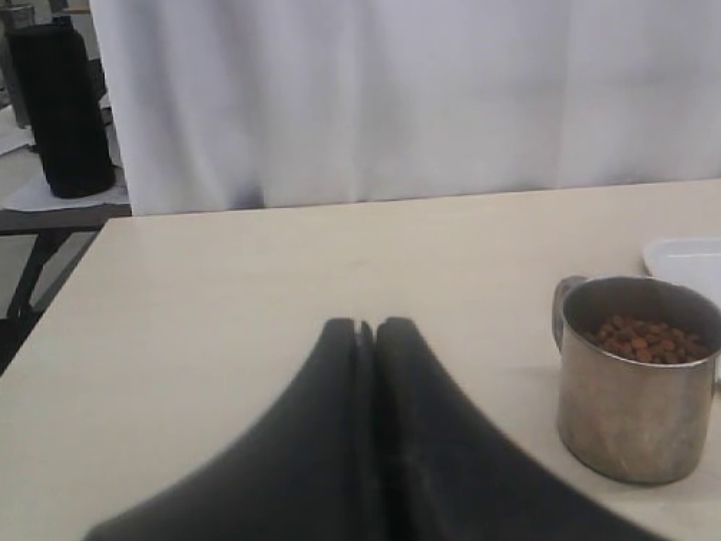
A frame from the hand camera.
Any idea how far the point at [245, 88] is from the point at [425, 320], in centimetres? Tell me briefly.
I'd say 28.1 cm.
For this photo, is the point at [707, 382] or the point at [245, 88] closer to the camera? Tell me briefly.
Looks like the point at [707, 382].
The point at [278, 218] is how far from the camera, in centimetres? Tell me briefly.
It's 68.7 cm away.
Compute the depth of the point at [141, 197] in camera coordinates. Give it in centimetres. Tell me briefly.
About 69.8 cm.
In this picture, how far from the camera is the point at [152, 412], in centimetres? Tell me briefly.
It's about 45.3 cm away.
